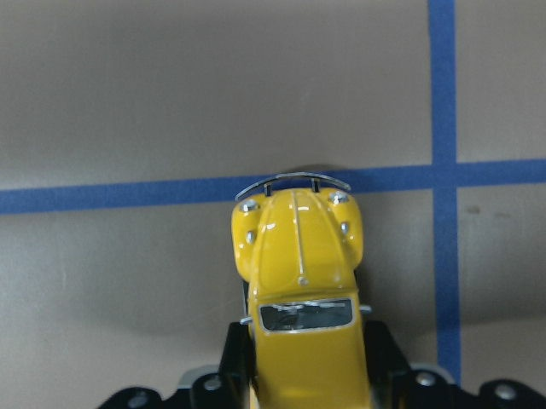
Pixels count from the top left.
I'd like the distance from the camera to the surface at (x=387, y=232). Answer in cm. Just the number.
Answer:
16.5
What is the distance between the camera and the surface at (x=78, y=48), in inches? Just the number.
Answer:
6.2
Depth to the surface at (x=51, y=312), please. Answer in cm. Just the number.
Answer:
16.6
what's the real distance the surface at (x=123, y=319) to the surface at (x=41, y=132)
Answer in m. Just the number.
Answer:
0.084
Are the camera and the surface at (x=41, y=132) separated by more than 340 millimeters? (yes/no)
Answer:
No
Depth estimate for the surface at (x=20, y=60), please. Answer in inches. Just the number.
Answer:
6.2
